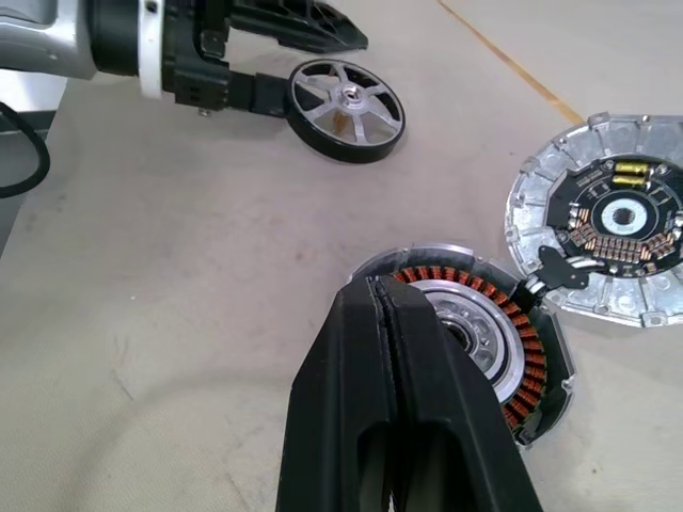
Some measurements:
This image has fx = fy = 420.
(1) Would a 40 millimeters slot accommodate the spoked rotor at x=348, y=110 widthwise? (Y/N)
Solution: N.
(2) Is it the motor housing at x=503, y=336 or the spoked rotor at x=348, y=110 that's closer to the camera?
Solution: The motor housing.
